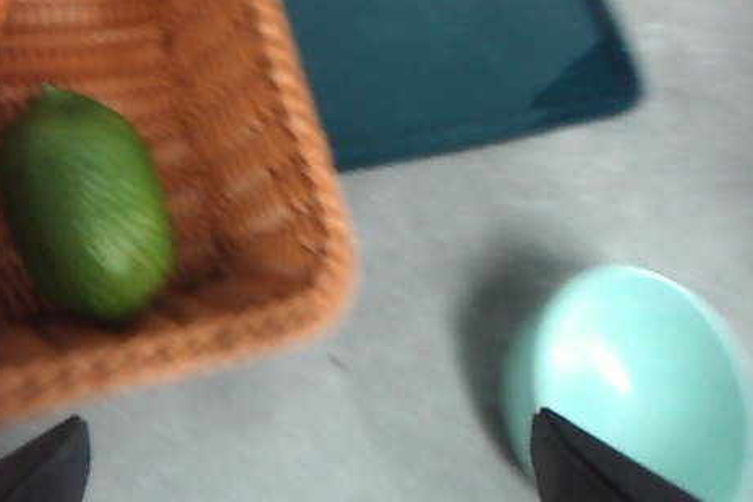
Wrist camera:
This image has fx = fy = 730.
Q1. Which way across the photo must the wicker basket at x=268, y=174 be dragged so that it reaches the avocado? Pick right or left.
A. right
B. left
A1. B. left

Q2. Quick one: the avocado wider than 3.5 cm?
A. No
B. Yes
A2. B. Yes

